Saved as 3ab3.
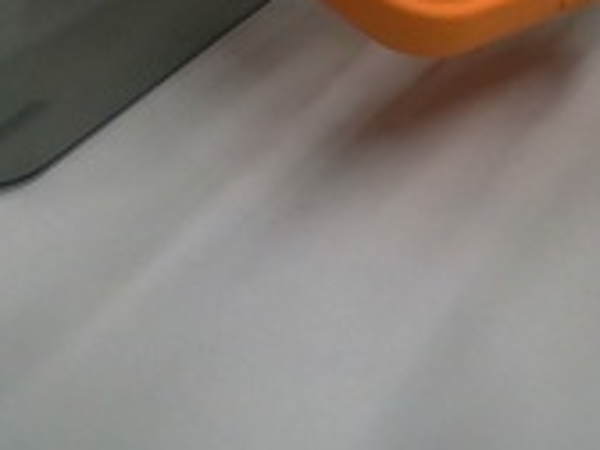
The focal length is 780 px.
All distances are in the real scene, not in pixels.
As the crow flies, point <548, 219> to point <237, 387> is 10.6 cm.
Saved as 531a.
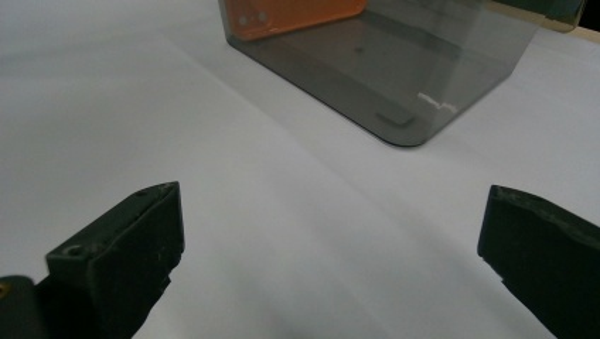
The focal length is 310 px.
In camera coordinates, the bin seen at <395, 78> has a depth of 25.3 cm.
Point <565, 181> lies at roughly 18.0 cm from the camera.
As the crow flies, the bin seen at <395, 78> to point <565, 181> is 13.5 cm.
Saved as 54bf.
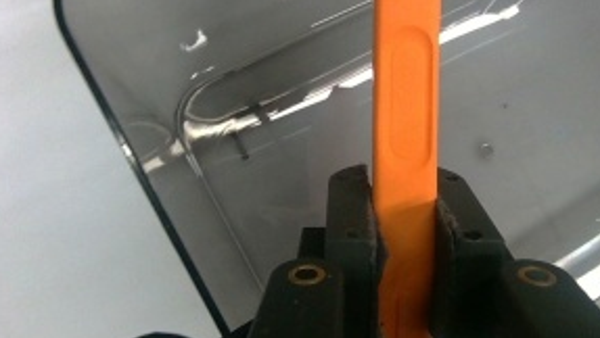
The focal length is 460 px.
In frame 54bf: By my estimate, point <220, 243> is 18.6 cm from the camera.
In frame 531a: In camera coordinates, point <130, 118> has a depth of 22.9 cm.
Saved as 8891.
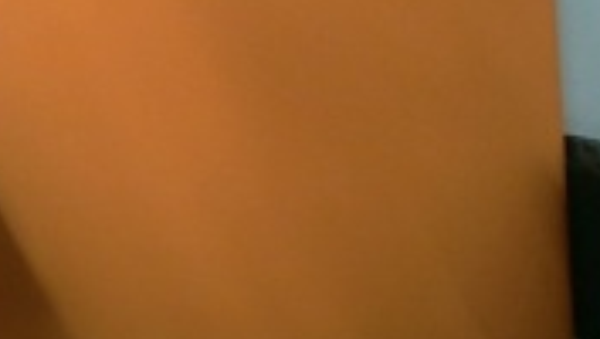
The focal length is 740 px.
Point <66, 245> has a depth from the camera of 7.4 cm.
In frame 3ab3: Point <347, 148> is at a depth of 23.1 cm.
